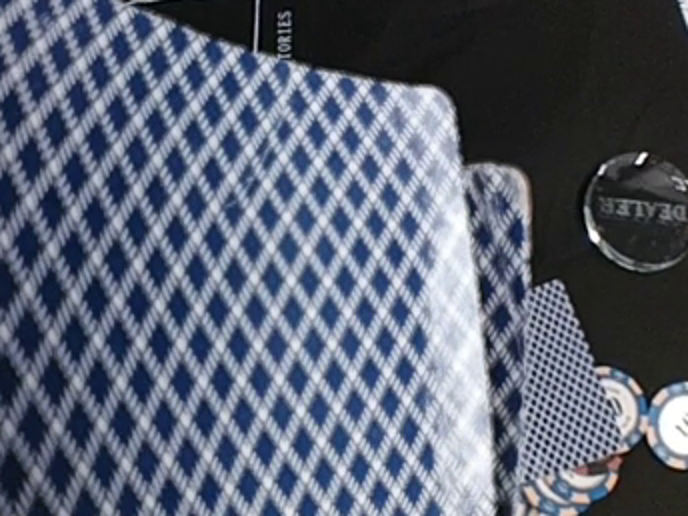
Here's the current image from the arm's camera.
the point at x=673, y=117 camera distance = 0.333 metres.
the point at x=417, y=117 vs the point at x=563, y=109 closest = The point at x=417, y=117.
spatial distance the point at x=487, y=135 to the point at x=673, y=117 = 0.106 metres.
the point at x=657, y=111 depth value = 0.335 metres.
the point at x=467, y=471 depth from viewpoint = 0.065 metres.
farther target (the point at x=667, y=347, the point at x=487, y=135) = The point at x=487, y=135.
